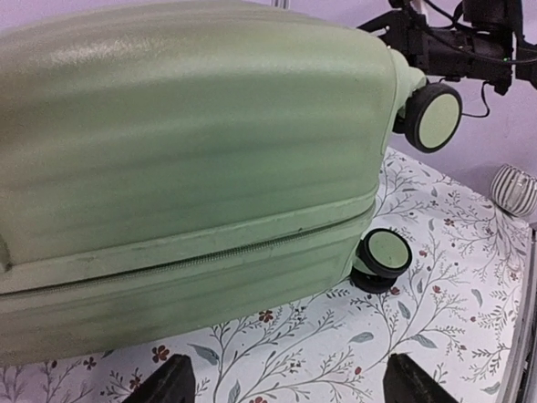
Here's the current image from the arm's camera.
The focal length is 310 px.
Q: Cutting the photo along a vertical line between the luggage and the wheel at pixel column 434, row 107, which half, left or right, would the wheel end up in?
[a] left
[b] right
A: b
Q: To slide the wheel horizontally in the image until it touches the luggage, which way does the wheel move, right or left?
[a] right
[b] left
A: b
